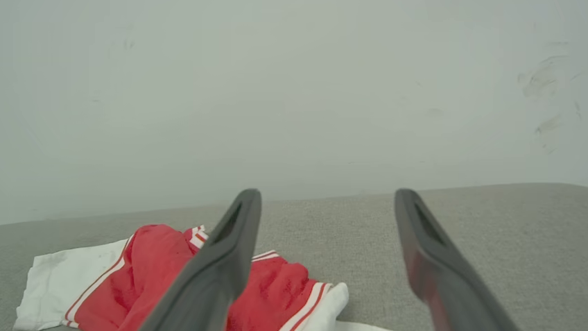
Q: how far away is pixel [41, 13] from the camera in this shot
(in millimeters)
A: 663 millimeters.
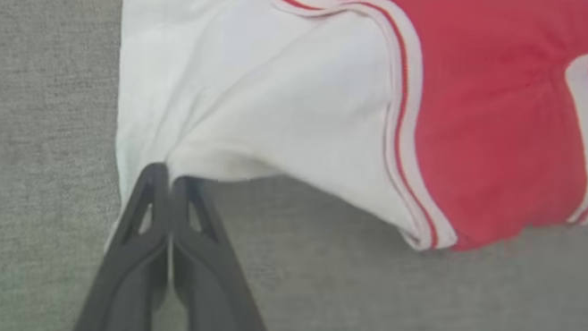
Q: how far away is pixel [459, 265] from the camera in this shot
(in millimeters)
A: 172 millimeters.
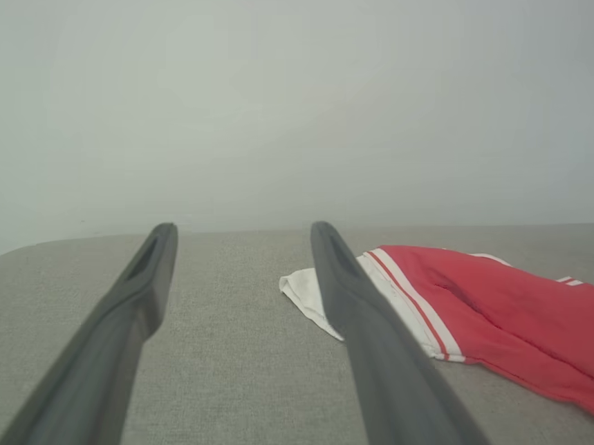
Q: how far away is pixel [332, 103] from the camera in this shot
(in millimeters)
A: 603 millimeters.
